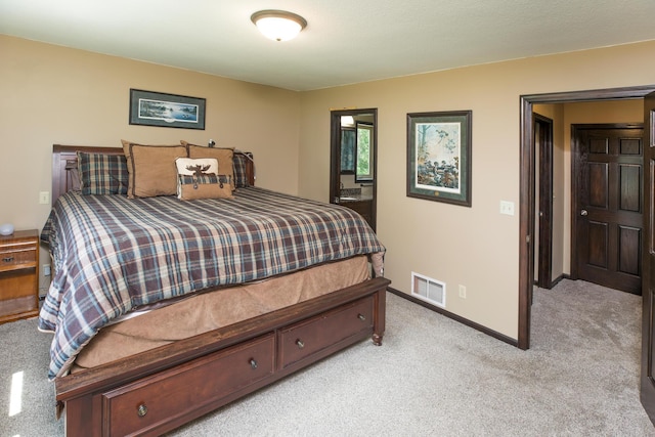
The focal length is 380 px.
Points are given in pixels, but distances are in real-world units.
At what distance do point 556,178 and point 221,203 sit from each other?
12.4 ft

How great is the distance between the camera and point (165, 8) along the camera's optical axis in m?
2.31

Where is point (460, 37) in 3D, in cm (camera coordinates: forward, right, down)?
(262, 92, -126)

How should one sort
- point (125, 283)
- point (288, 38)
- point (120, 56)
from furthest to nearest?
point (120, 56)
point (288, 38)
point (125, 283)

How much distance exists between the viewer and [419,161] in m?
3.75

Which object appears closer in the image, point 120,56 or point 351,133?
point 120,56

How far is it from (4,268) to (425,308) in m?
3.62

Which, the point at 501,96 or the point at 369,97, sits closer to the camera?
the point at 501,96

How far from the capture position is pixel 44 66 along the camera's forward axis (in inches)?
129

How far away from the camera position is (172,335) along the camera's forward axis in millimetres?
1897

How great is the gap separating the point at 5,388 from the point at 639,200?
19.0 ft

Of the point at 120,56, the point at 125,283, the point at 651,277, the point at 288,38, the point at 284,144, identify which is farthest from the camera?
the point at 284,144

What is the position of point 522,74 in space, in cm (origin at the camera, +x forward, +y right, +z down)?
(295, 153, -113)

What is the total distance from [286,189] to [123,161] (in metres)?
2.16

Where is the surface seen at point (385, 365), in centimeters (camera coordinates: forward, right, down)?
(265, 41, 104)

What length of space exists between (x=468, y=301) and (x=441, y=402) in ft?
4.36

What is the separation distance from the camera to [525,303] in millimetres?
2990

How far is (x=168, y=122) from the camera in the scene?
4.02 meters

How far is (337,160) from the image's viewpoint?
15.5 ft

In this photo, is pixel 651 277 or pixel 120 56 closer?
pixel 651 277

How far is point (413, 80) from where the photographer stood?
3758mm

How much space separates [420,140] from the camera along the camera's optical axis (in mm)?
3725

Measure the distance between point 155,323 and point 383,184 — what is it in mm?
2874
